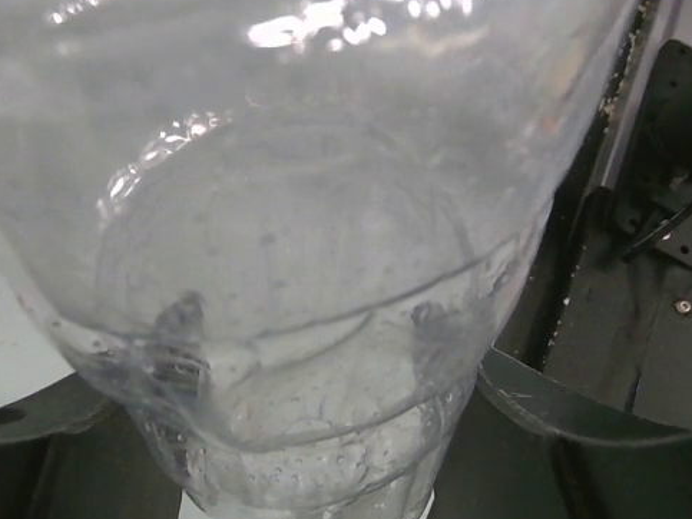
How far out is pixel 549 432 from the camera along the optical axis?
0.068m

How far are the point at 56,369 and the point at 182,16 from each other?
21.1 cm

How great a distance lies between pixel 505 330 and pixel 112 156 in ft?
0.857

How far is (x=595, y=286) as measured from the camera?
38.7 centimetres

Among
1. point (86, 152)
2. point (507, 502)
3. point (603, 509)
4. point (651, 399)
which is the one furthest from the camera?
point (651, 399)

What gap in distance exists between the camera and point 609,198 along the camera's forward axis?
1.354 ft

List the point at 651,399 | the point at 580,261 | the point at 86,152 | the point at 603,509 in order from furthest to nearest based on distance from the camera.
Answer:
the point at 580,261, the point at 651,399, the point at 86,152, the point at 603,509

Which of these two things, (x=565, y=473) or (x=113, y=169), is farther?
(x=113, y=169)

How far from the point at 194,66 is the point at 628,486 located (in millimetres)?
317

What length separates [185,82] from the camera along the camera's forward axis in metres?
0.314

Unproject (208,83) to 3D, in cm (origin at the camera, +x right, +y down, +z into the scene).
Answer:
(-8.0, -10.2, 31.8)

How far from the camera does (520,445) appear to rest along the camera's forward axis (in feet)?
0.245

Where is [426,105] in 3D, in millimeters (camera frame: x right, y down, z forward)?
(47, -91, 332)

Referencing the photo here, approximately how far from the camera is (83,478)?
72 millimetres

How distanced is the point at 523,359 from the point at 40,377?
0.942 ft

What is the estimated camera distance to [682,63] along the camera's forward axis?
46.1 centimetres

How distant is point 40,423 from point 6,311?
11.03 inches

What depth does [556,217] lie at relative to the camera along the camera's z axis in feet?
1.351

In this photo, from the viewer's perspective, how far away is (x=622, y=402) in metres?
0.362

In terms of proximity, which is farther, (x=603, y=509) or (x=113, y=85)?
(x=113, y=85)

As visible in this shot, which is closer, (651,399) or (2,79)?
(2,79)

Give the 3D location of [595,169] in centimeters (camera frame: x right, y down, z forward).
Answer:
(18.8, -6.8, 43.0)

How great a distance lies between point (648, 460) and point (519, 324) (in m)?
0.336
